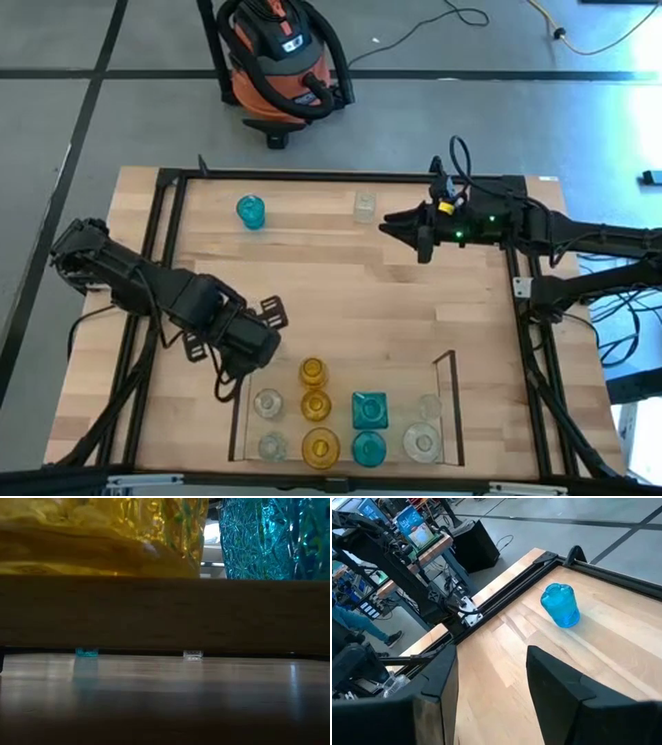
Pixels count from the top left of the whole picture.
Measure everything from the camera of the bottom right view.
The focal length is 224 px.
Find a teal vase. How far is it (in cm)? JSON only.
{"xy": [561, 604], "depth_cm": 46.2}
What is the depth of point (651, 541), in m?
1.736
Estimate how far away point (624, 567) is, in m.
1.715
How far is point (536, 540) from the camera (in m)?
2.847
